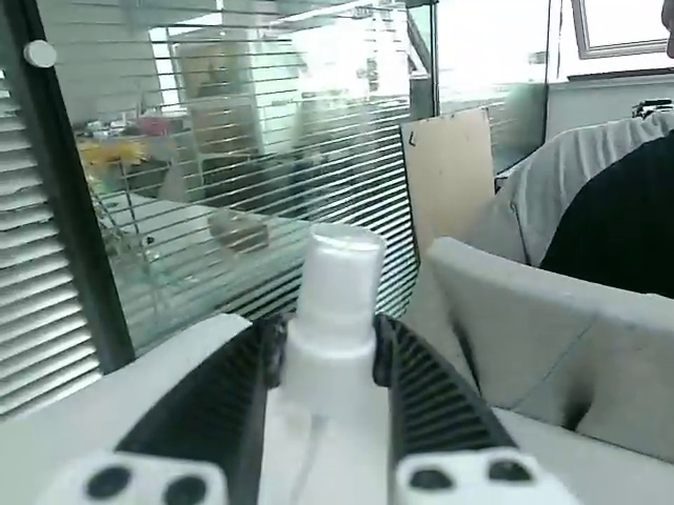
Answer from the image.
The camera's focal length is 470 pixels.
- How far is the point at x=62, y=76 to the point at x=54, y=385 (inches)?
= 17
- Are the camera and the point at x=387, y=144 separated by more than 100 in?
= No
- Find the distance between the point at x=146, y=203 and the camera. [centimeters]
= 75
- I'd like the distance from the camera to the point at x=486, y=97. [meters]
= 1.55
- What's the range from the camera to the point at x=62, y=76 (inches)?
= 26
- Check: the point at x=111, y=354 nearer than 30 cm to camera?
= No
